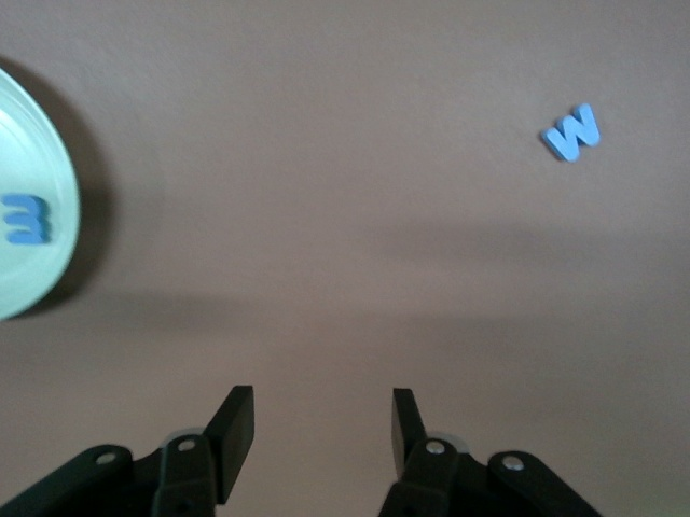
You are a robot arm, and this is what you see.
Input: distance from camera to pixel (x=58, y=121)?
Output: 0.295 m
Input: Judging from the image, how far is pixel (x=431, y=291) from pixel (x=190, y=417)?
Output: 0.236 m
Input: Between pixel (x=108, y=50) and pixel (x=410, y=333), how far is it?
Output: 0.310 m
Input: What's the camera's distance to pixel (x=137, y=185)?
Output: 0.310 m
Input: Compare the depth of pixel (x=190, y=417) and pixel (x=108, y=50); which is closer to the camera?
Output: pixel (x=108, y=50)
Input: How far does the camera sit from pixel (x=410, y=333)?
Output: 0.358 m
Input: Please give distance of pixel (x=631, y=261) from pixel (x=137, y=185).
Output: 0.408 m
Input: Is pixel (x=631, y=261) less than 0.2 m away from where the picture was taken? Reply YES or NO.
Output: NO
